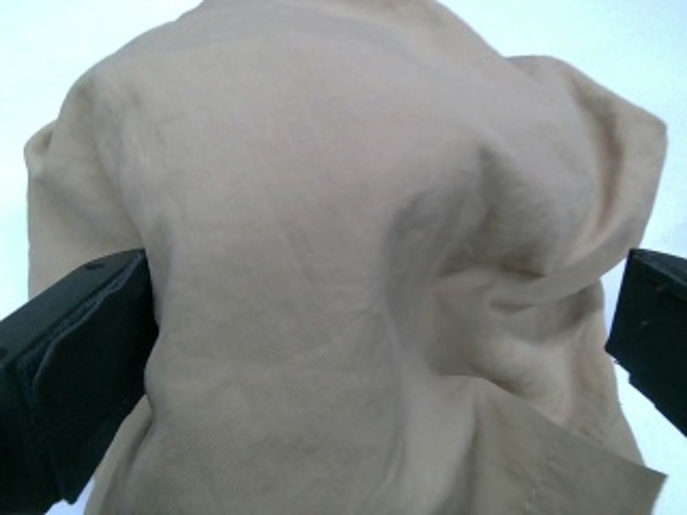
How far from the camera would you say the spot at pixel [50, 486] is?
1) 0.033 metres 2) 0.062 metres
2) 0.062 metres
The cloth at pixel [351, 267] is less than 0.05 metres from camera, true?
1) No 2) Yes
1) No
How far away does the spot at pixel [604, 241] sit from the point where this was shot?
1) 0.068 metres 2) 0.120 metres
2) 0.120 metres
I'd like to know the distance between the spot at pixel [460, 288] and the cloth at pixel [351, 267].
1) 0.050 metres 2) 0.193 metres 3) 0.099 metres
1) 0.050 metres
Tell me the distance from the viewpoint to the spot at pixel [546, 282].
1) 0.024 metres 2) 0.051 metres 3) 0.107 metres
3) 0.107 metres
Give the depth of the spot at pixel [441, 297] relative to the camera.
1) 0.105 metres 2) 0.336 metres 3) 0.155 metres 4) 0.228 metres
1) 0.105 metres
Could you tell me how far apart the spot at pixel [441, 297] and the spot at pixel [604, 241] really are?
1) 0.097 metres 2) 0.050 metres
2) 0.050 metres
The spot at pixel [460, 288] or the spot at pixel [215, 129], farther from camera?
1) the spot at pixel [215, 129] 2) the spot at pixel [460, 288]
2) the spot at pixel [460, 288]
